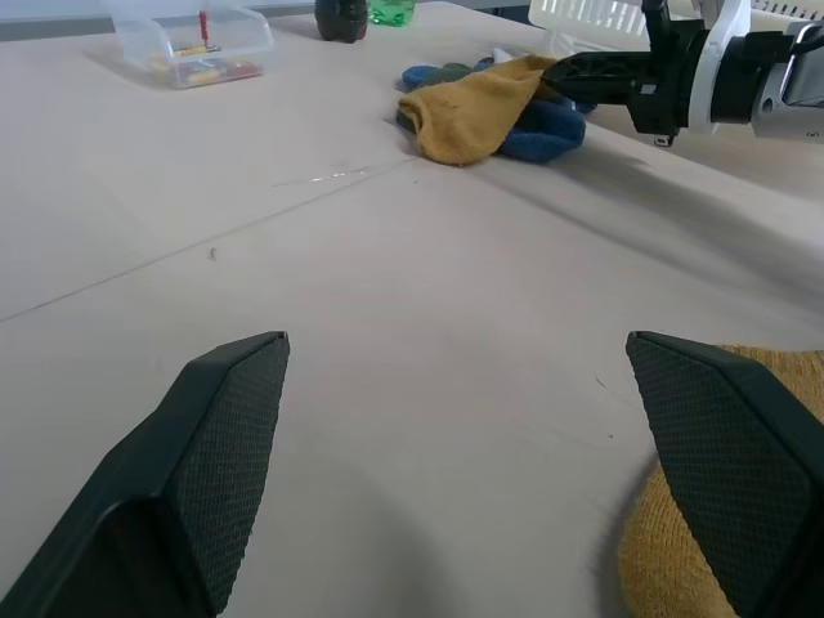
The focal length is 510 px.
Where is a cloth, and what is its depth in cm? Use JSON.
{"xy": [461, 115], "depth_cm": 35.1}
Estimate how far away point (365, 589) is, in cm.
12.3
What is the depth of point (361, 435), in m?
0.16
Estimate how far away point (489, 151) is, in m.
0.34
